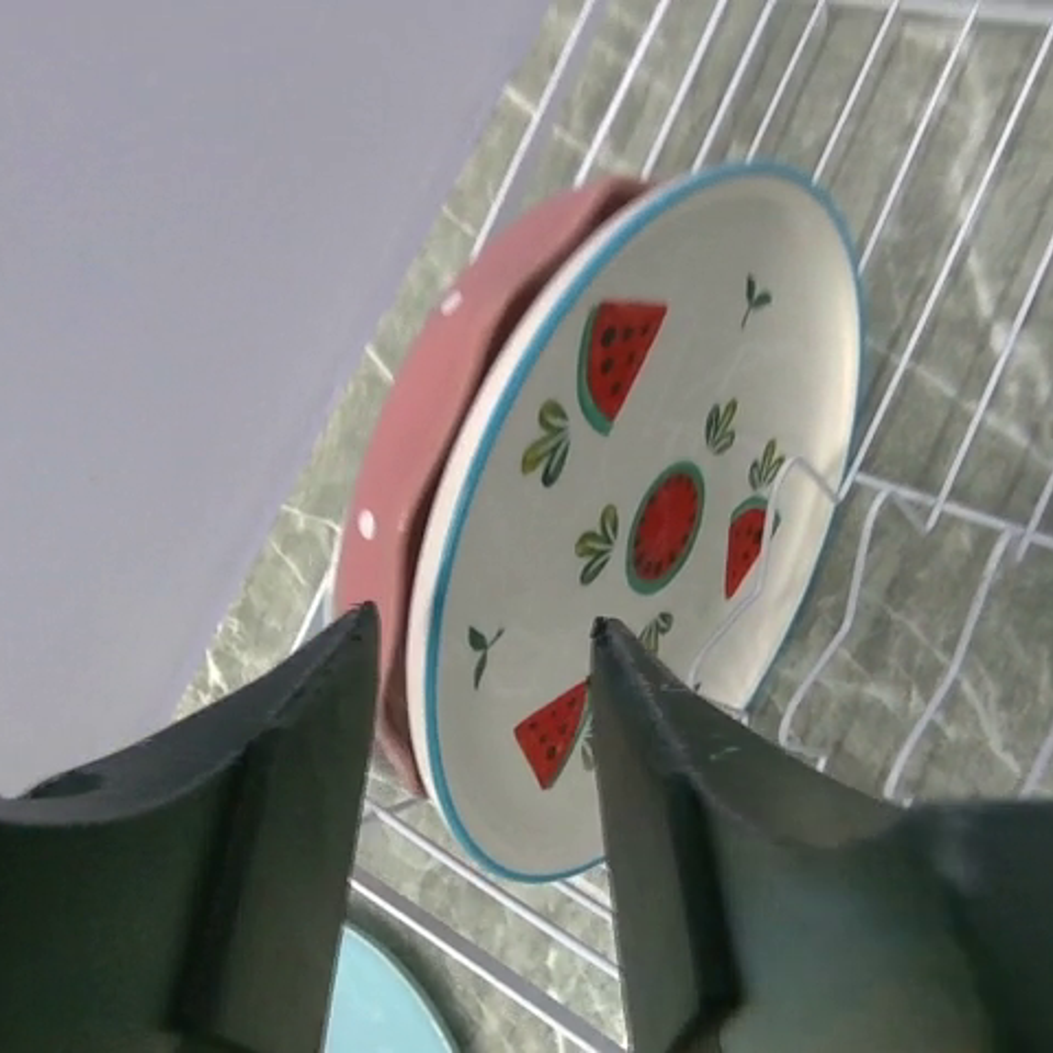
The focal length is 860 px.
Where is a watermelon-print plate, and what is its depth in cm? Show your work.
Pixel: (685, 360)
Opposite edges: (482, 862), (780, 166)
Apparent span = sqrt((780 - 482)^2 + (862 - 166)^2) = 757 px
True span: about 19.1 cm
Distance = focal length * true span / apparent span = 860 * 19.1 / 757 = 21.7 cm
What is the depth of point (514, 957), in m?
0.353
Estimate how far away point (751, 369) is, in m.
0.260
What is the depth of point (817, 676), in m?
0.328
